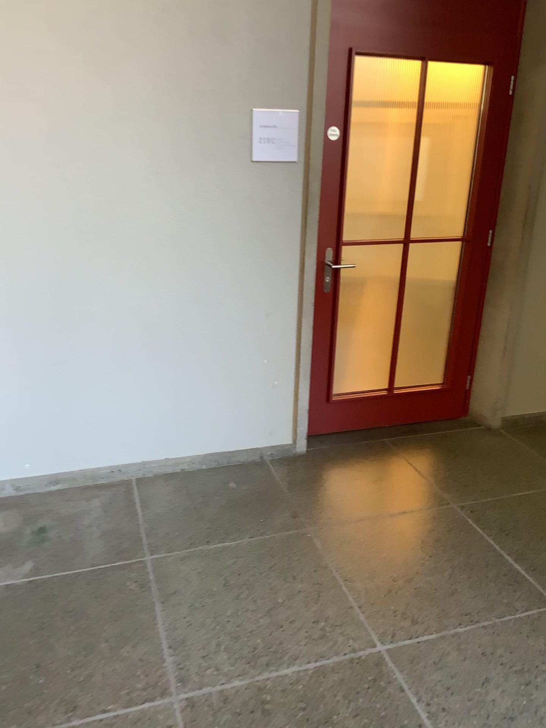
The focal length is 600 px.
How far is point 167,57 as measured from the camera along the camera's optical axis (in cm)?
243

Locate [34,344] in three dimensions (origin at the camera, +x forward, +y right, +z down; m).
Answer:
(2.65, -1.04, -0.05)

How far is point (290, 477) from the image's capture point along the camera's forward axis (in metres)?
3.02

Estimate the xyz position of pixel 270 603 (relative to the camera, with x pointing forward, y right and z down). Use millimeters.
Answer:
(2189, -6, 894)

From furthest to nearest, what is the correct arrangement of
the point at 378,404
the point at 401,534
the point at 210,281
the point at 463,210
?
the point at 378,404
the point at 463,210
the point at 210,281
the point at 401,534

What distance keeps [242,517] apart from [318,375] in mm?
975

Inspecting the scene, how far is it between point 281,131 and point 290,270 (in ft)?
2.07

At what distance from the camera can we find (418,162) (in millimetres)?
3068

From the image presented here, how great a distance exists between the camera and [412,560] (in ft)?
8.00

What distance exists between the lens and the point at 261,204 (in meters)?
2.77

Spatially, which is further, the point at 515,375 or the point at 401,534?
the point at 515,375

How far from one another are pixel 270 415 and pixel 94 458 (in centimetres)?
90

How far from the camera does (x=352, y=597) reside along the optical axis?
2225 mm

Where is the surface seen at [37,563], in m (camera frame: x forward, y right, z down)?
(2.35, -0.91, 0.80)

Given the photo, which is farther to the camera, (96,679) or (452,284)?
(452,284)

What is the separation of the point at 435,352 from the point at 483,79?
1.46 metres

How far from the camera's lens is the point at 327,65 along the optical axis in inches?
105

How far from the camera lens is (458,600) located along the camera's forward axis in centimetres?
223

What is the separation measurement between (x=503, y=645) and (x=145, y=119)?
93.9 inches

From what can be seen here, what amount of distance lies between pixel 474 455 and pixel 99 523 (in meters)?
1.97

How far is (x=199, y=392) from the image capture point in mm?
2982

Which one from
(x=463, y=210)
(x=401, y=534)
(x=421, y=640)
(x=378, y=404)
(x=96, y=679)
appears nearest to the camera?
(x=96, y=679)

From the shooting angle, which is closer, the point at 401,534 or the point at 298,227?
the point at 401,534
